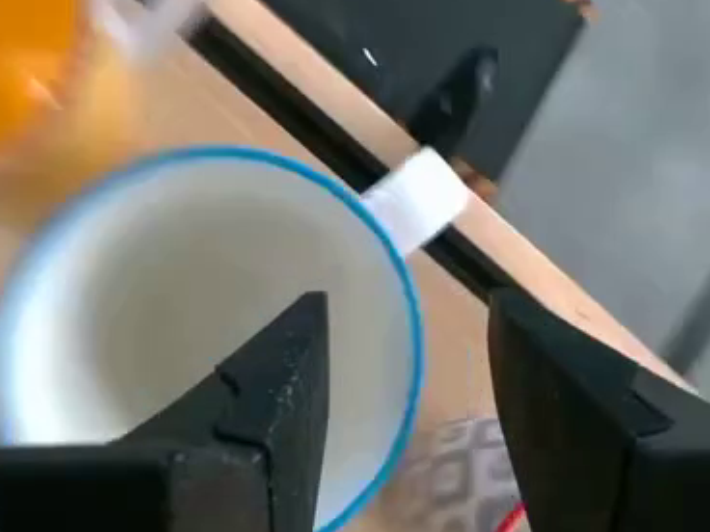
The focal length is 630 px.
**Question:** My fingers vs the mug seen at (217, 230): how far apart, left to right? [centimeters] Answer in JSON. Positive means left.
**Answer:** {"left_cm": 4.0}

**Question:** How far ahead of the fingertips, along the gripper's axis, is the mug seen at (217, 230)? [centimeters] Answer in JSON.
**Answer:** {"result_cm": 2.9}

